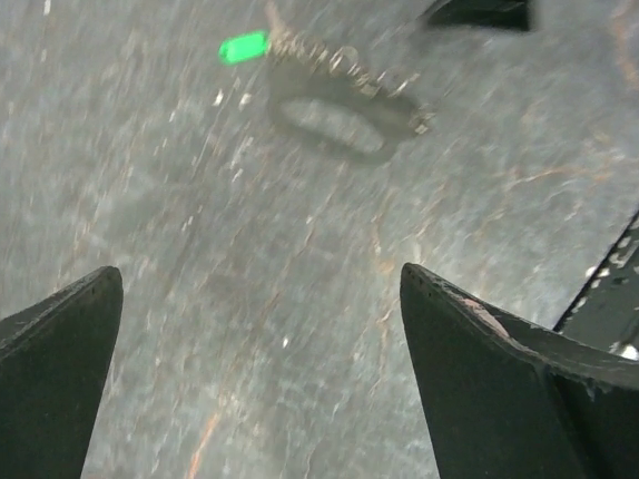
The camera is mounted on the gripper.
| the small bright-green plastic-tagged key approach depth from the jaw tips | 0.333 m |
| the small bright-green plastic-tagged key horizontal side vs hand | left |
